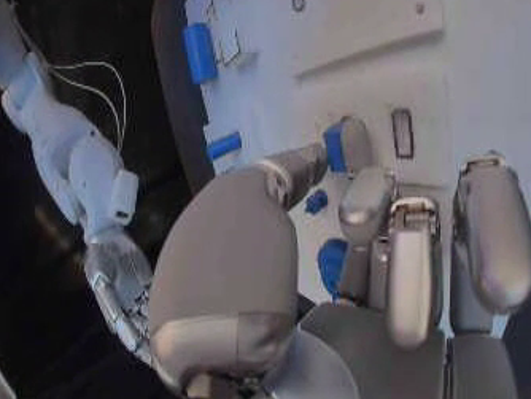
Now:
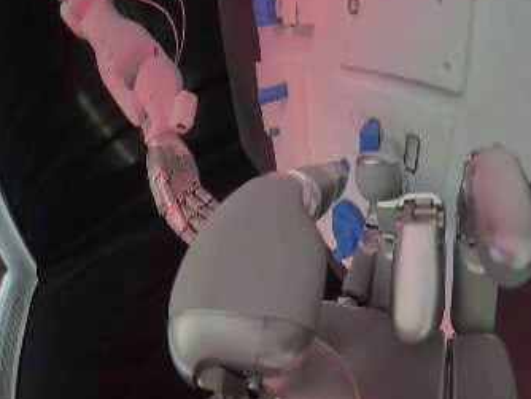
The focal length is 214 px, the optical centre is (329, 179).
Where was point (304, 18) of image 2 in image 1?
[246, 45]
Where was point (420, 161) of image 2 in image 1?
[415, 138]
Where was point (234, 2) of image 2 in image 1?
[175, 73]
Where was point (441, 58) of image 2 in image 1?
[409, 4]
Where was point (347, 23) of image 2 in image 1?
[294, 24]
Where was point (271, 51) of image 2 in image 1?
[217, 105]
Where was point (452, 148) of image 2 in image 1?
[447, 105]
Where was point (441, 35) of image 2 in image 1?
out of view
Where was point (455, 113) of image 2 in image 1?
[440, 62]
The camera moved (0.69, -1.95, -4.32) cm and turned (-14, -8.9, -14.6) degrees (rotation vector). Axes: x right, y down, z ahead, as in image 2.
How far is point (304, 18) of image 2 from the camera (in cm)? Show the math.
Match in image 1: (246, 45)
Lens distortion: too large to triangulate
Depth ≈ 18.6 cm
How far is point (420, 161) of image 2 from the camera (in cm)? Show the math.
Match in image 1: (415, 138)
Lens distortion: too large to triangulate
Depth ≈ 14.3 cm
